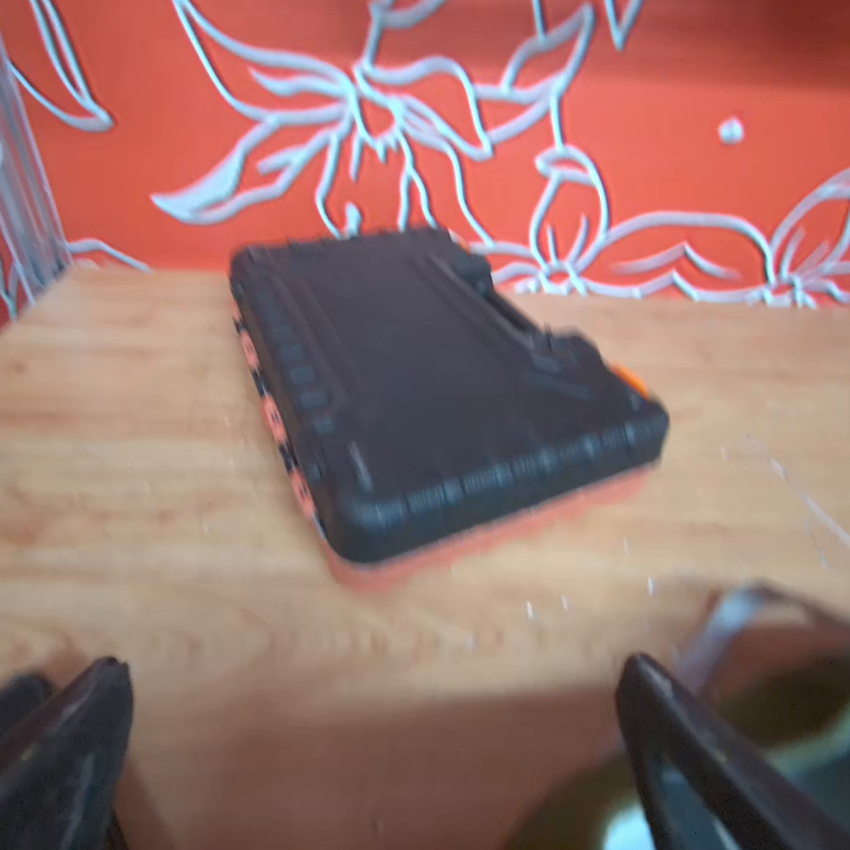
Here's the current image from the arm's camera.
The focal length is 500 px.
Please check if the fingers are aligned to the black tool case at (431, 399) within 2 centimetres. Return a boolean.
false
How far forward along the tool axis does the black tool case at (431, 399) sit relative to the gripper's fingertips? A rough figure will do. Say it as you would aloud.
sixteen centimetres
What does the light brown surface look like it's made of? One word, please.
Wood
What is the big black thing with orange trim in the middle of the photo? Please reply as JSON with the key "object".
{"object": "carrying case"}
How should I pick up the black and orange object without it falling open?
Check it's latched, then lift by the handle.
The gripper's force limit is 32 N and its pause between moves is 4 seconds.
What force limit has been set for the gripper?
The gripper's force limit is 32 N.
